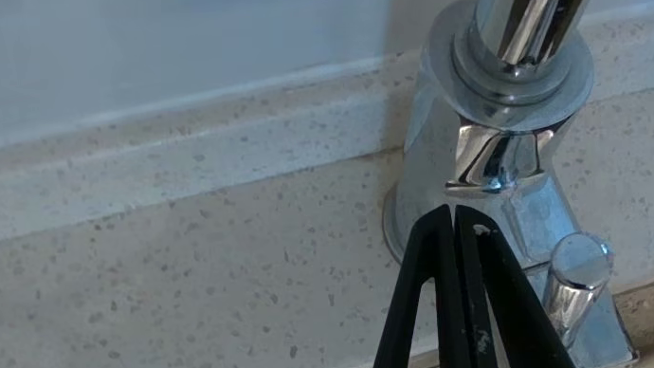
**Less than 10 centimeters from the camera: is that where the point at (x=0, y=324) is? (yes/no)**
no

